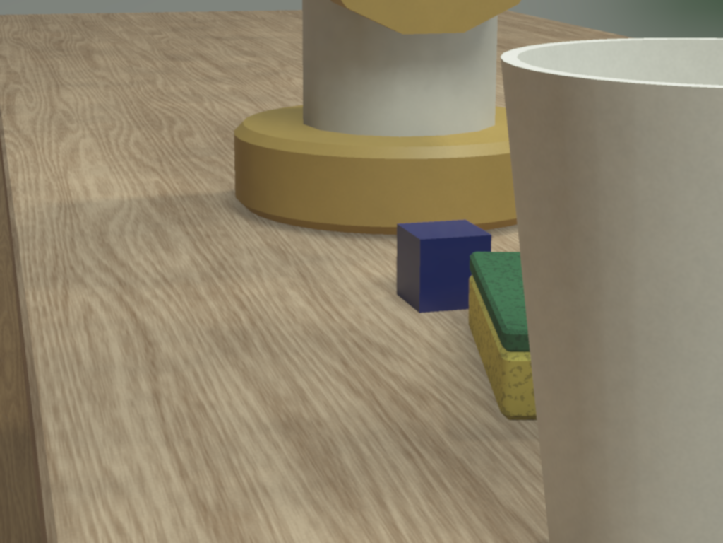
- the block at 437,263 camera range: 48.4cm.
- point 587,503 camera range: 27.7cm.
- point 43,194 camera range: 67.7cm.
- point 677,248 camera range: 24.7cm.
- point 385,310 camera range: 49.0cm.
